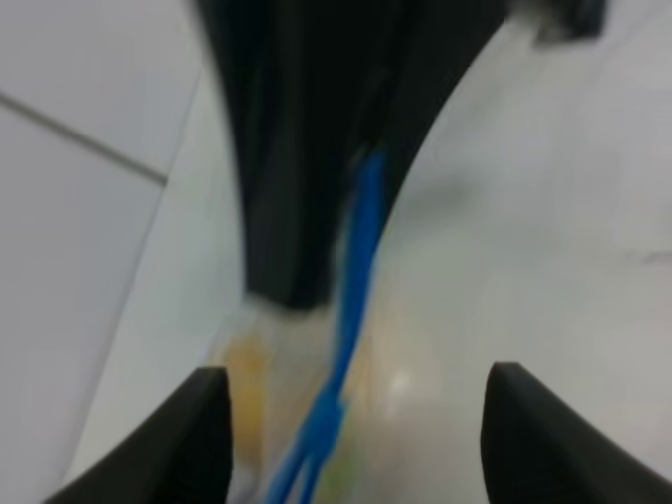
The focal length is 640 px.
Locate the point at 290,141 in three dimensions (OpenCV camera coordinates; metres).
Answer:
(-0.010, -0.023, 0.137)

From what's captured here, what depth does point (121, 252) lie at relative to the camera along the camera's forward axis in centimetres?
55.5

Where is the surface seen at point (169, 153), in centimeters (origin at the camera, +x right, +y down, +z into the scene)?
(-15.2, -8.7, 59.1)

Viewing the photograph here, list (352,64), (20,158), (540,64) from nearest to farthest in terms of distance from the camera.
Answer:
1. (352,64)
2. (540,64)
3. (20,158)

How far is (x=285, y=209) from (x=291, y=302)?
0.82 inches

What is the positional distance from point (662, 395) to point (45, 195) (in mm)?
456

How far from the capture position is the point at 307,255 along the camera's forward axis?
14.1 centimetres

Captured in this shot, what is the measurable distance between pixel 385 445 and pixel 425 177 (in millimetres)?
145

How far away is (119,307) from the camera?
551 mm

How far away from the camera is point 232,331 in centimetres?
41.7

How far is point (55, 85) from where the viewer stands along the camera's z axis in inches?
20.37

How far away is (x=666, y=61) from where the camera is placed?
0.275 metres

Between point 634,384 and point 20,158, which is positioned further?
point 20,158

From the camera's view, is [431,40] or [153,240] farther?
[153,240]

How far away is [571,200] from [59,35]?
43.0cm

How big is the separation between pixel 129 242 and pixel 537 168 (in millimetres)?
378

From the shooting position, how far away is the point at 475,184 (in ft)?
1.067

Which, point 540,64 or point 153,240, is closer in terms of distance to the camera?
point 540,64

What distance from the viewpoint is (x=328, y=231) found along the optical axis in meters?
0.141

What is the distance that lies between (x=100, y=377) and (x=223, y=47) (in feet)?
1.506

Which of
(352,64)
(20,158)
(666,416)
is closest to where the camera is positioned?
(352,64)

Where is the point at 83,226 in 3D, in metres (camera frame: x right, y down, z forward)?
(-0.208, -0.018, 0.531)

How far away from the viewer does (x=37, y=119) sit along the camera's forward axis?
0.508 metres
